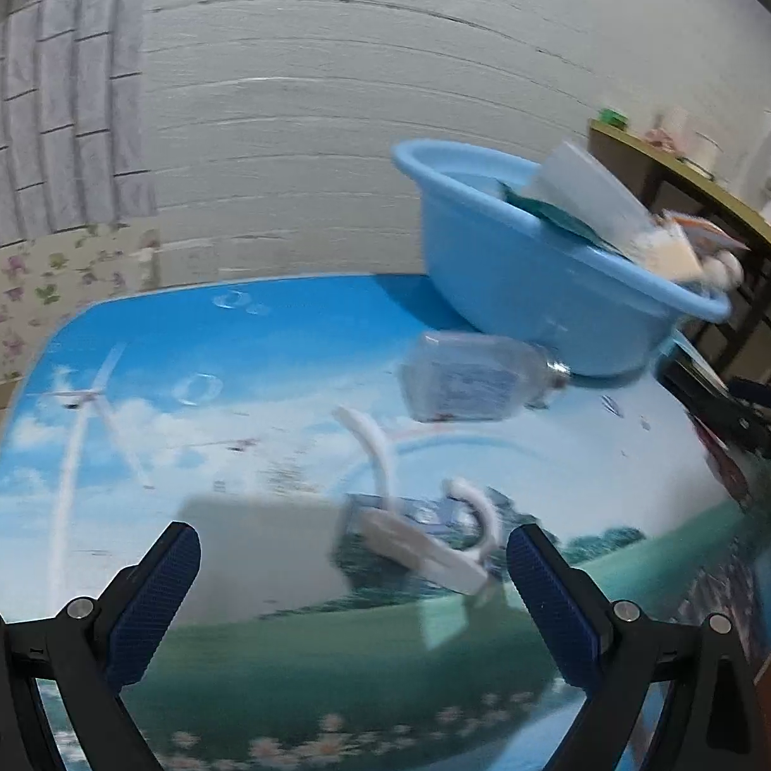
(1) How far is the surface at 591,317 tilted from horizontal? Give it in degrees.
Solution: Roughly 75 degrees
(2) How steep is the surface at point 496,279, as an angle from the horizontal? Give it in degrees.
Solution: Roughly 73 degrees
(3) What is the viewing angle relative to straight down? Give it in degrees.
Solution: Roughly 47 degrees
